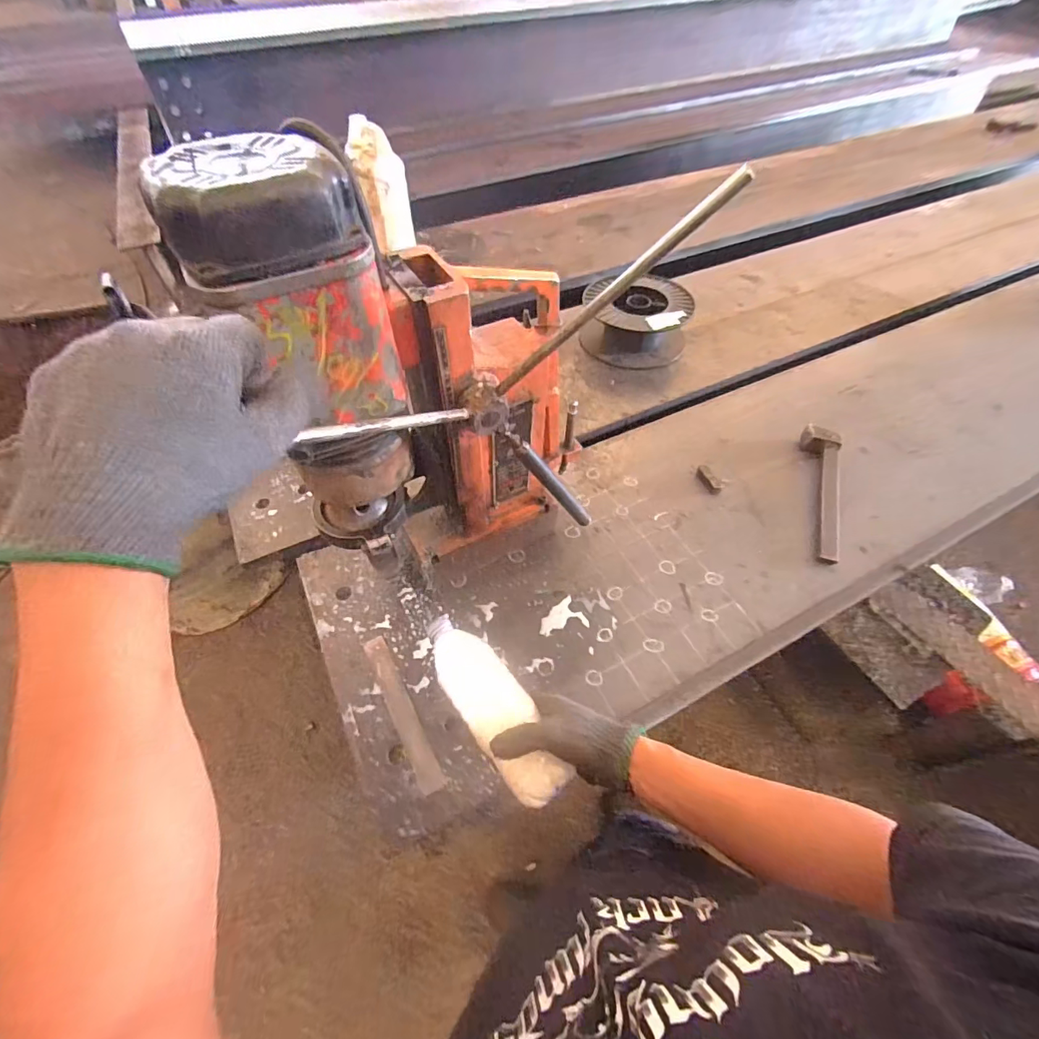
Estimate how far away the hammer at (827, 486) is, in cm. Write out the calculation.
Opposite edges: (820, 427), (818, 562)
True span across the view ~ 25.1 cm
Apparent span = sqrt((820 - 818)**2 + (562 - 427)**2) = 135 px
Focal length ~ 480 px
Distance = focal length * true span / apparent span = 480 * 25.1 / 135 = 89.2 cm
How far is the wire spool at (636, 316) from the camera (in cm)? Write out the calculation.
Opposite edges: (583, 302), (695, 302)
True span across the view ~ 27.4 cm
Apparent span = 695 - 583 = 112 px
Distance = focal length * true span / apparent span = 480 * 27.4 / 112 = 117.4 cm
